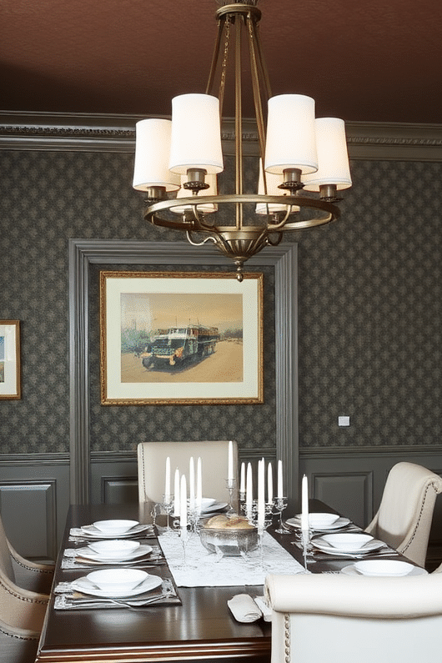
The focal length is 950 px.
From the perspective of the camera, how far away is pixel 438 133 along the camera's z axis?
19.9 feet

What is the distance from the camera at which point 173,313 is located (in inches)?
233

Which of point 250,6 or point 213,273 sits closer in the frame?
point 250,6

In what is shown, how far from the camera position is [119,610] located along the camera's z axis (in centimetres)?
247

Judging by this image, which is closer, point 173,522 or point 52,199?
point 173,522

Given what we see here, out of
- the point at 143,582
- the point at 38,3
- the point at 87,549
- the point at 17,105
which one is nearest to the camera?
the point at 143,582

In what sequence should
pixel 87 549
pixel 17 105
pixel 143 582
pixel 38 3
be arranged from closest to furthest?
pixel 143 582, pixel 87 549, pixel 38 3, pixel 17 105

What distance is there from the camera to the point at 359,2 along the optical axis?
409 cm

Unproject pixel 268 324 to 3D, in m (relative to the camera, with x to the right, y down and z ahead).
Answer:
(0.30, -0.04, 6.01)

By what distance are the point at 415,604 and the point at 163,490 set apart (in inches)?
116

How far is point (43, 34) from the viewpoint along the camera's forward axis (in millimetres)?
4522

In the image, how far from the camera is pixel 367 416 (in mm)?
6063

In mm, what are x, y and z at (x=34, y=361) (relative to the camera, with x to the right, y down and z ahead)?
(-1141, 188, 5844)

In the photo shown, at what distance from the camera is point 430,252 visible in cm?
614

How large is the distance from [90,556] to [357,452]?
129 inches

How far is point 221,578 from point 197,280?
3.33 m

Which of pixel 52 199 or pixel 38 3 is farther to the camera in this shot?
pixel 52 199

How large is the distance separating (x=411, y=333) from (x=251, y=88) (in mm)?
1857

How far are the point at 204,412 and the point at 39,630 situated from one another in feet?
9.07

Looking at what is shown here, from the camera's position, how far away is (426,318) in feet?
20.1

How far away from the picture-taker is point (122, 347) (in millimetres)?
5854

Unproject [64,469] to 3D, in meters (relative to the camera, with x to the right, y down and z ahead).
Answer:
(-0.96, 0.85, 5.81)

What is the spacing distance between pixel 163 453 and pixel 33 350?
150 cm
